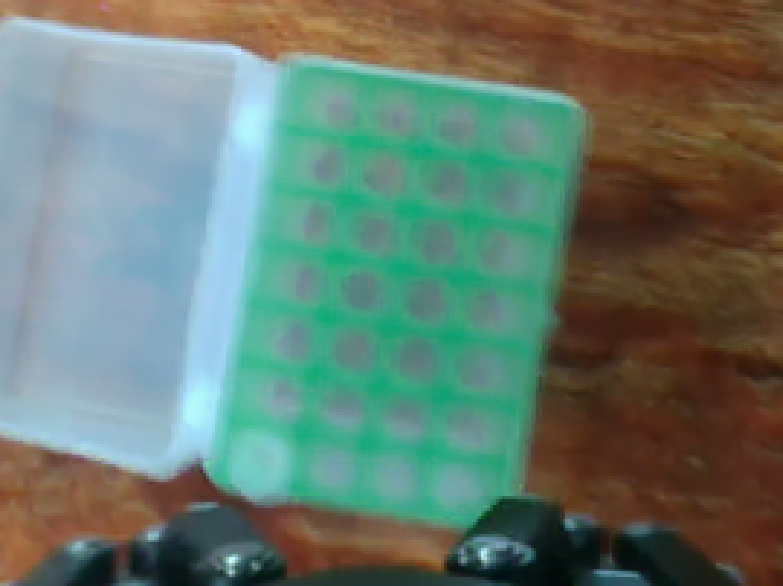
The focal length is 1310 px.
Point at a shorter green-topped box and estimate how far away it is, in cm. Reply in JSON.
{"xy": [259, 239], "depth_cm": 36.3}
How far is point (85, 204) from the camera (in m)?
0.453
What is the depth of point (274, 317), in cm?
36.3
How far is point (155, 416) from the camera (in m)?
0.460
